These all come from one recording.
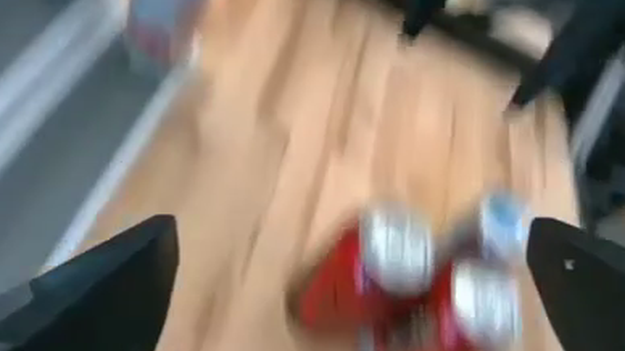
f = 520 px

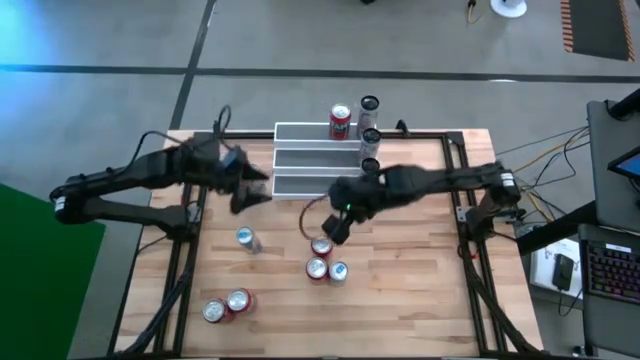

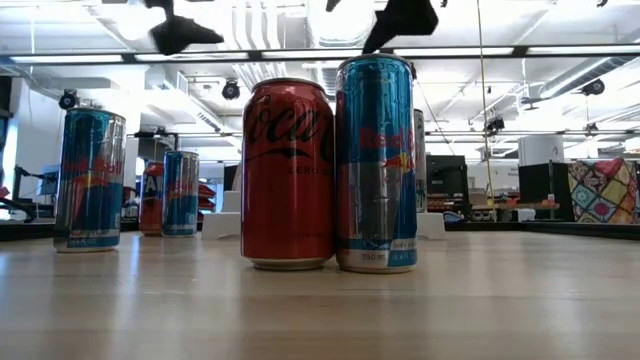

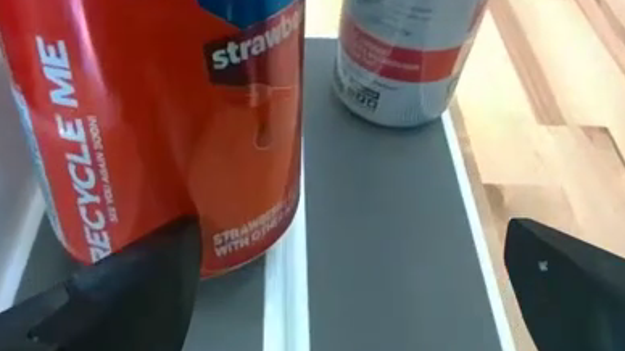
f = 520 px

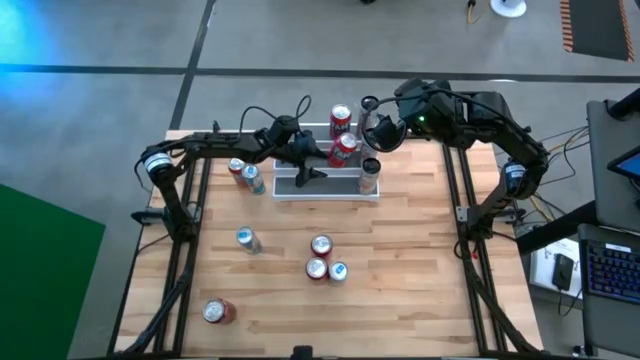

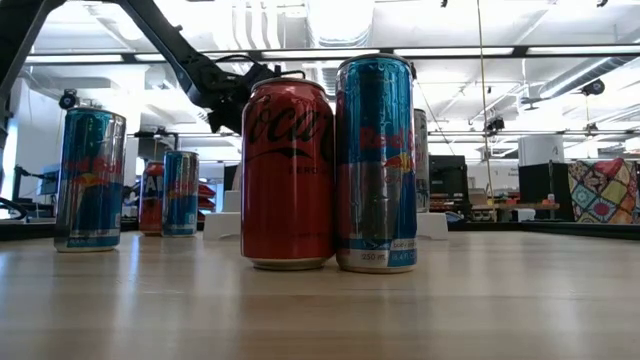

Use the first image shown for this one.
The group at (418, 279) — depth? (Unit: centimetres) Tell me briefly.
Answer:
I'd say 32.3 cm.
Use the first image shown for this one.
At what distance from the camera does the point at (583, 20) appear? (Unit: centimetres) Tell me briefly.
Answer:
22.0 cm or so.
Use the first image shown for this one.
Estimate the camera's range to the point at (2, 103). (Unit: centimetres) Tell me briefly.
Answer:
About 32.6 cm from the camera.
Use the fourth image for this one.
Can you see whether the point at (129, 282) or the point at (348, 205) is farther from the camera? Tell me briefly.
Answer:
The point at (348, 205) is further away.
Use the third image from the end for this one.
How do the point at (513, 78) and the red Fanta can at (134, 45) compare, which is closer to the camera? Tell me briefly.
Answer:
Closer: the red Fanta can at (134, 45)
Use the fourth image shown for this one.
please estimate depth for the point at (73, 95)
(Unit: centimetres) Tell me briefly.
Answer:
About 8.9 cm.
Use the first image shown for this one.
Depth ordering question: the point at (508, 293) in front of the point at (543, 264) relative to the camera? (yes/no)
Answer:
no
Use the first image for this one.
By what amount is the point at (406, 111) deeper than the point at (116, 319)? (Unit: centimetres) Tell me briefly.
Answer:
Approximately 52.1 cm.
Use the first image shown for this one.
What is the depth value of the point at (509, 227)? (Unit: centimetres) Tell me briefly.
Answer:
36.6 cm from the camera.
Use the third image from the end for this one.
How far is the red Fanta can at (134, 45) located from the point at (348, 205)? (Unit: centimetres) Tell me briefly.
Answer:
About 13.6 cm.
